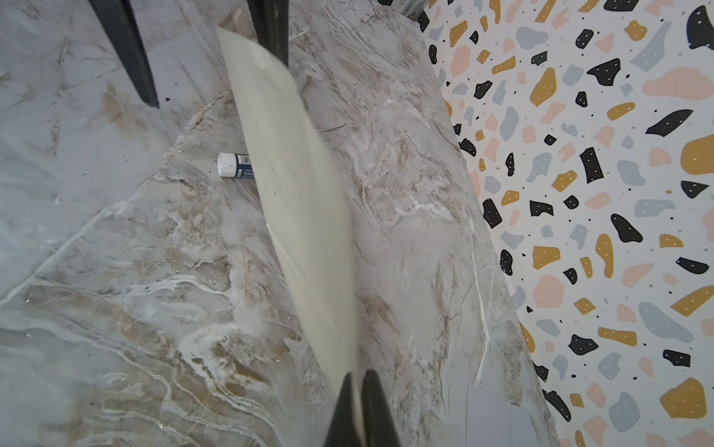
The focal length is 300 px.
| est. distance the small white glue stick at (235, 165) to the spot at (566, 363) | 24.8 inches |
